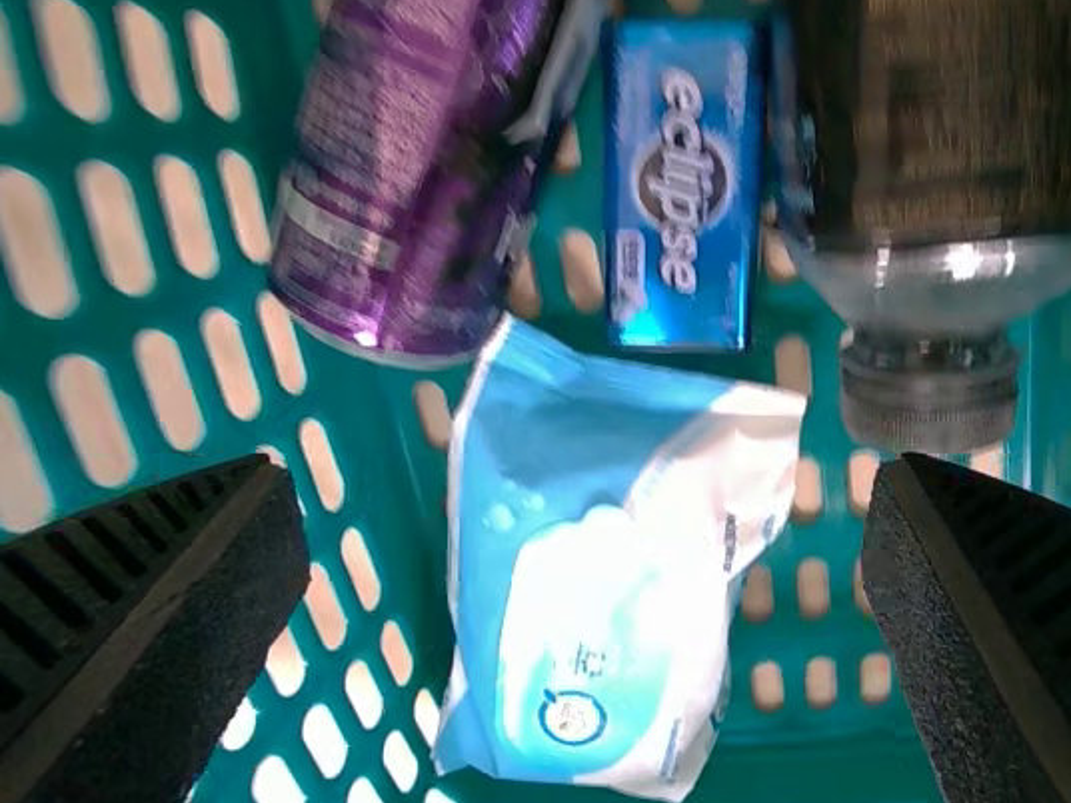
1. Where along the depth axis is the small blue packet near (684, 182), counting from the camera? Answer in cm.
approximately 18.5 cm
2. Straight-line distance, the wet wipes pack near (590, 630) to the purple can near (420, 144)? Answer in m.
approximately 0.121 m
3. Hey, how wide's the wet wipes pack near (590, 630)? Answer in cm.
approximately 7.4 cm
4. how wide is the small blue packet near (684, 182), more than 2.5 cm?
yes
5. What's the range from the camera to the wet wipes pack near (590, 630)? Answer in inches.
approximately 7.8 in
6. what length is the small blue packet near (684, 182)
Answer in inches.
approximately 3.0 in
